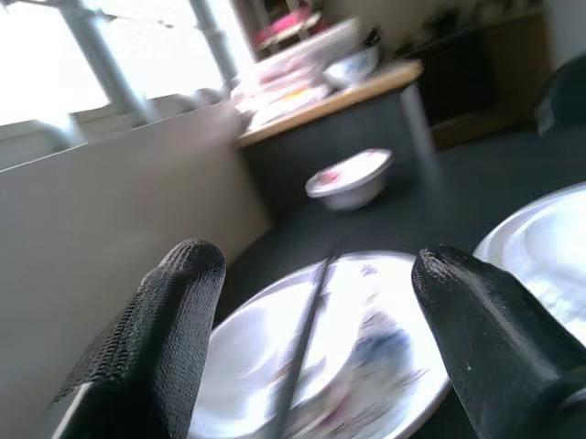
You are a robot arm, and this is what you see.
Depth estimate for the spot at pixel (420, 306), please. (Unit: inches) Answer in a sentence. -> Relative to the camera, the spot at pixel (420, 306) sits at a depth of 3.9 inches.
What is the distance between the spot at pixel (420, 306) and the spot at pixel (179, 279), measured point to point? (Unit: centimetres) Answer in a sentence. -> The straight-line distance between the spot at pixel (420, 306) and the spot at pixel (179, 279) is 6.3 centimetres.
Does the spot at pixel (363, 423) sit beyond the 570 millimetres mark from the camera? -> no
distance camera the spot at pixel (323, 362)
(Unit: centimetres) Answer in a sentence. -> Along the camera's viewing axis, the spot at pixel (323, 362) is 25.8 centimetres out.
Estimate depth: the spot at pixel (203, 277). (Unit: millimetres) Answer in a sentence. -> In this image, the depth of the spot at pixel (203, 277) is roughly 87 millimetres.
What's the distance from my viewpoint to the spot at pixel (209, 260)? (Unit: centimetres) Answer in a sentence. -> From where the picture was taken, the spot at pixel (209, 260) is about 9.5 centimetres away.
